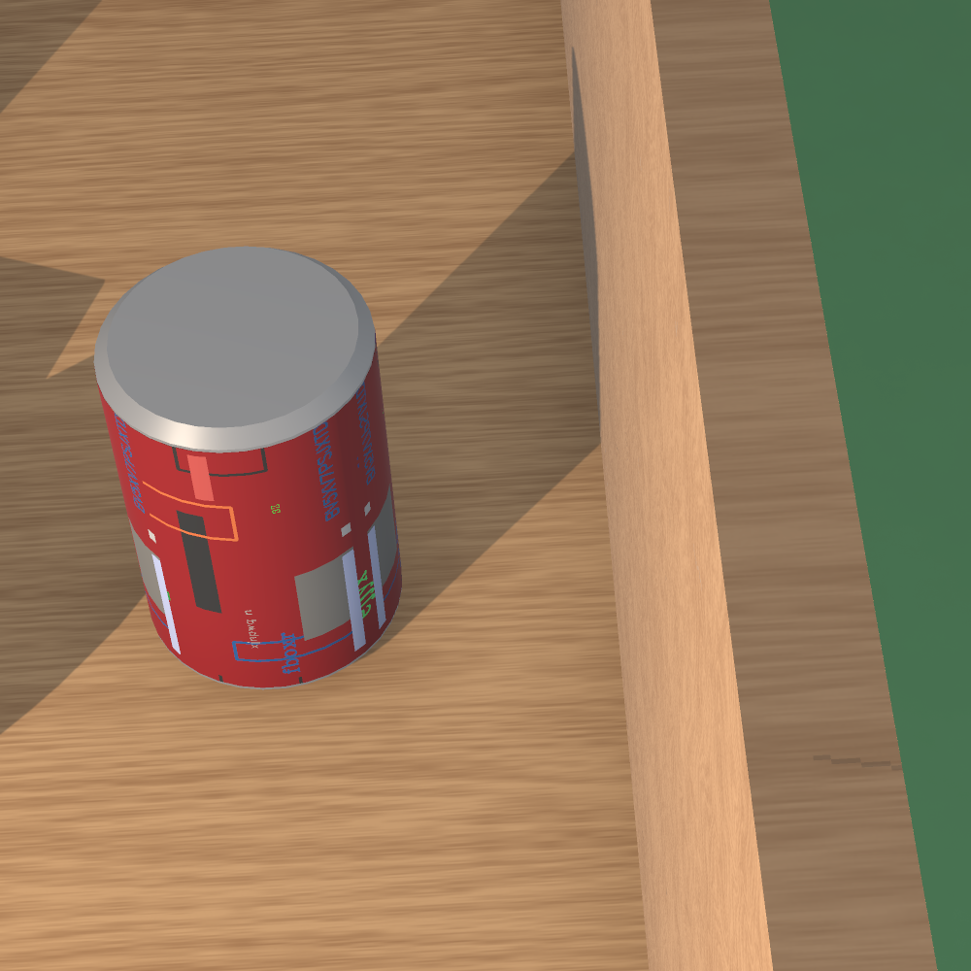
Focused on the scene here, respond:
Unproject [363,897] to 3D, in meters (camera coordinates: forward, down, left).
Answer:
(0.696, 0.110, 0.033)

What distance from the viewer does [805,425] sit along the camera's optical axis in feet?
1.244

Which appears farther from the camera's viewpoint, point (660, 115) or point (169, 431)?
point (169, 431)

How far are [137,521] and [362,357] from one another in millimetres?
82

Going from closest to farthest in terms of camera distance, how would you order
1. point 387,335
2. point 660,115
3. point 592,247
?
point 660,115, point 592,247, point 387,335

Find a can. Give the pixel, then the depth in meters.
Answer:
(253, 463), 0.666 meters

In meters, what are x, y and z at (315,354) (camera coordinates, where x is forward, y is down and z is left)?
(0.676, -0.034, 0.044)

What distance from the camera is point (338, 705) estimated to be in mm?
738

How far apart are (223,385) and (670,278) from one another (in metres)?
0.255

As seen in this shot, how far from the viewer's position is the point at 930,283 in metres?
1.875

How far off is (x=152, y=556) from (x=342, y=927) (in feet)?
0.371

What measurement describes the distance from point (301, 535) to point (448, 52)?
0.287 meters

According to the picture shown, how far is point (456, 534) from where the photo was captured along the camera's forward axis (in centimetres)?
77.7

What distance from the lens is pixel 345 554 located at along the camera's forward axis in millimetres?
708

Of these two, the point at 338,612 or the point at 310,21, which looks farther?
the point at 310,21

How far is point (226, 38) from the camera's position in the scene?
933 mm

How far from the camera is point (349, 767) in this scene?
72.4cm

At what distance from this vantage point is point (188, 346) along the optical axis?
68.0 cm
